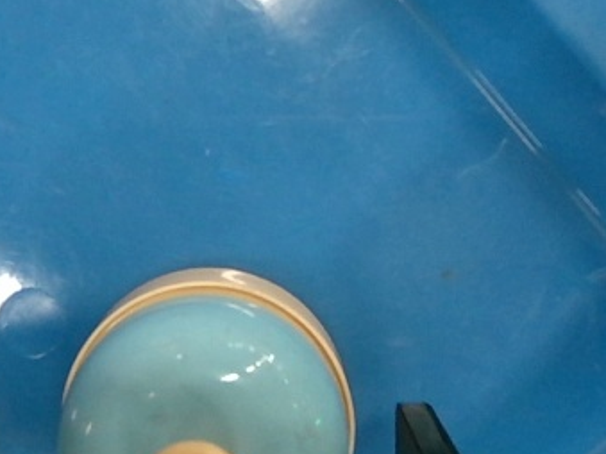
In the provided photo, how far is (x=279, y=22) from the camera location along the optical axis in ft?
0.512

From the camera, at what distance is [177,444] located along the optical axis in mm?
136

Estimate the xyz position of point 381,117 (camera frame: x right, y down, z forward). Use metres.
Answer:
(0.018, -0.025, 0.160)

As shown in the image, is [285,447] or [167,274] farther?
[167,274]

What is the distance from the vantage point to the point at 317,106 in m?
0.159

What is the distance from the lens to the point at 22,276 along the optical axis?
15.8 centimetres

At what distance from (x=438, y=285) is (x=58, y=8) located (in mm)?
109

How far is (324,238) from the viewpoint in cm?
16.2

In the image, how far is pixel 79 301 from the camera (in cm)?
15.9

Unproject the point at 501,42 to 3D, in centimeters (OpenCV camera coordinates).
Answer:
(4.1, -3.9, 14.6)

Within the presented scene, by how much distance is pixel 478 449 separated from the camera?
171mm

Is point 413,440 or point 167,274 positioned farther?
point 167,274

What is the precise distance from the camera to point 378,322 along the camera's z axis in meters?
0.166

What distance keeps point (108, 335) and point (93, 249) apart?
23 millimetres

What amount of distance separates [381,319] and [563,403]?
47mm

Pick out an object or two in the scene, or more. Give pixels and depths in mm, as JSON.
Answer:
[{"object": "blue bell", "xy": [208, 445], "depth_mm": 136}]

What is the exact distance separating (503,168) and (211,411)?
0.085 metres
